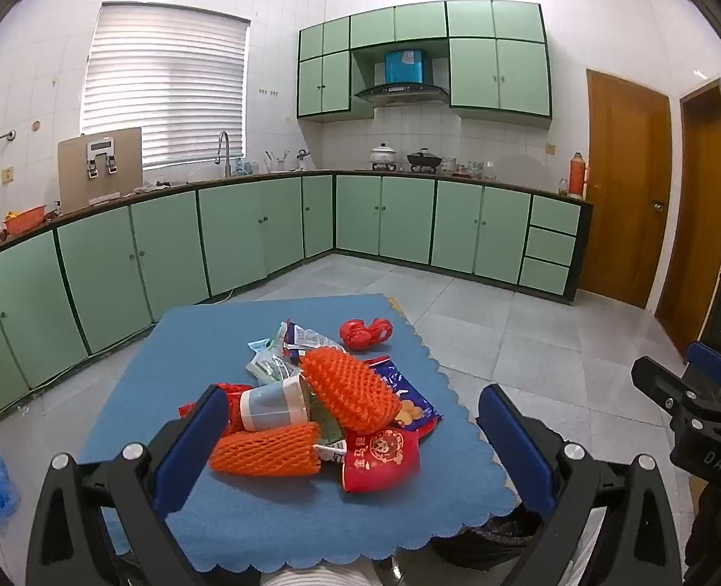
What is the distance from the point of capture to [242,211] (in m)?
1.837

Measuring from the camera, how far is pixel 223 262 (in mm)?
1812

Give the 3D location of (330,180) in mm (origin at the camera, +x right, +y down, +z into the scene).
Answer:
(-269, -1008, 2588)

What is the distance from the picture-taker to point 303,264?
8.581 feet

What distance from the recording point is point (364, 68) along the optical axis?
94.25 inches

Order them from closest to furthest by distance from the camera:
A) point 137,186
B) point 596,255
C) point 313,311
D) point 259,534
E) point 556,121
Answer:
point 259,534 < point 313,311 < point 137,186 < point 556,121 < point 596,255

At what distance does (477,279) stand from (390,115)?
71.86 inches

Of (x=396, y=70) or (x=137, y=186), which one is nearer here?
(x=137, y=186)

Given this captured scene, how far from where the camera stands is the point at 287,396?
31.7 cm

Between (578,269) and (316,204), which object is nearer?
(578,269)

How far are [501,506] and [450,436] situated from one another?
0.391ft

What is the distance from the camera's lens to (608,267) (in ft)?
6.764

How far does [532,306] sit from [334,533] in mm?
2088

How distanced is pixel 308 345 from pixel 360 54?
117.44 inches

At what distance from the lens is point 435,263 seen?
2411mm

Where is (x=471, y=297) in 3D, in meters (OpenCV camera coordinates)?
(0.768, 0.030, 2.008)

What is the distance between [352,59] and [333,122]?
873mm

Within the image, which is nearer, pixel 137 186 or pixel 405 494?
pixel 405 494

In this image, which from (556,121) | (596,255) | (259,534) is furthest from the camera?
(596,255)

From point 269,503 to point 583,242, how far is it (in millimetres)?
2317

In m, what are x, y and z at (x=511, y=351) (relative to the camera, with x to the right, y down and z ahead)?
(0.774, 0.295, 1.403)

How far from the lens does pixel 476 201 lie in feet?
6.760

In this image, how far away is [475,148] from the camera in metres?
2.392
